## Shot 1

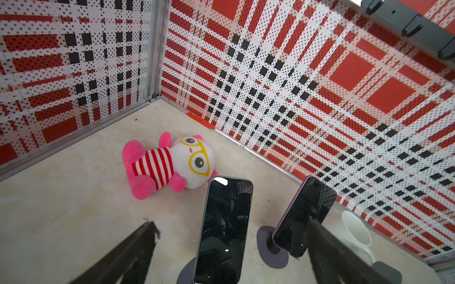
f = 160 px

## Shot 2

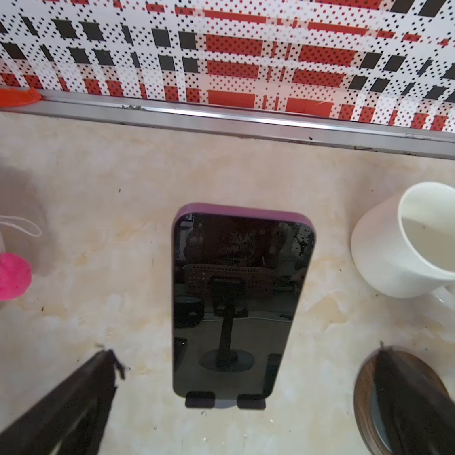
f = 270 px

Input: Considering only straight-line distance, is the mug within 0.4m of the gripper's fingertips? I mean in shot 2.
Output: Yes
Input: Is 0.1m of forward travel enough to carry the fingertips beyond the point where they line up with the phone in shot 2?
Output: Yes
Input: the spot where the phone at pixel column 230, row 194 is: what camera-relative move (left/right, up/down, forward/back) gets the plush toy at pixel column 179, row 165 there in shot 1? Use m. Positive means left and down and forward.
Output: -0.108, +0.027, -0.102
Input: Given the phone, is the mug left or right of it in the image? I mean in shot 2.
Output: right
